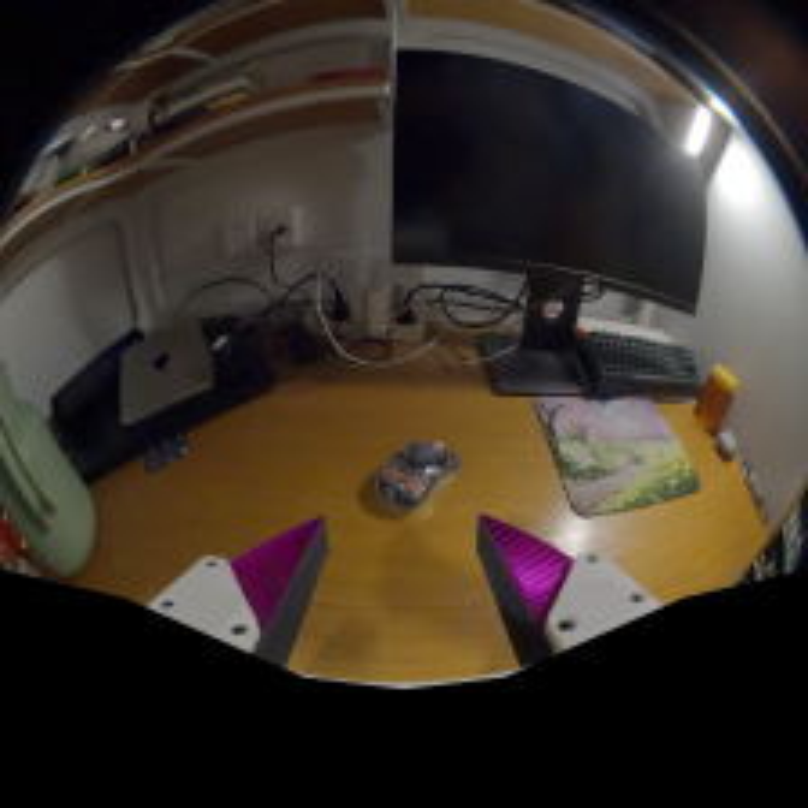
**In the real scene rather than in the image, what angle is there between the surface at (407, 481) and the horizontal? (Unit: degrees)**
12°

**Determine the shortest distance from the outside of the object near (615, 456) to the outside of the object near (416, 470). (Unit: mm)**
132 millimeters

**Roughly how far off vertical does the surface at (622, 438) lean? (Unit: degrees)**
89°

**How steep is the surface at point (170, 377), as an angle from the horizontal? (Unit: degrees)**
6°

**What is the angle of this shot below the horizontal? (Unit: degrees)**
39°

